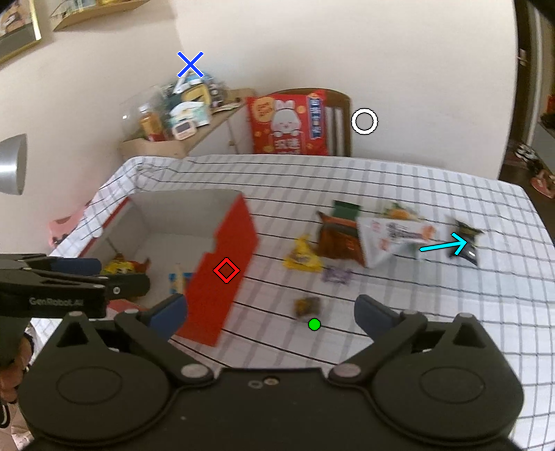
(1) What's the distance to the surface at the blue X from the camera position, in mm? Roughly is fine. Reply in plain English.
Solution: The camera is 1089 mm from the surface at the blue X.
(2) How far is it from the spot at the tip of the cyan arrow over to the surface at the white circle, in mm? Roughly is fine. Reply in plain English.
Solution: About 921 mm.
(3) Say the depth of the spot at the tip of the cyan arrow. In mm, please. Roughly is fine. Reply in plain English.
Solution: Roughly 321 mm from the viewpoint.
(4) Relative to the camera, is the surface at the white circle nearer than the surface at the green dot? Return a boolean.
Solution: false
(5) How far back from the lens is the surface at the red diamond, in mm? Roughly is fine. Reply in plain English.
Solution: Somewhere near 348 mm.
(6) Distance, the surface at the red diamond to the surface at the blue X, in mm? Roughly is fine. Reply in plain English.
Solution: Somewhere around 1258 mm.
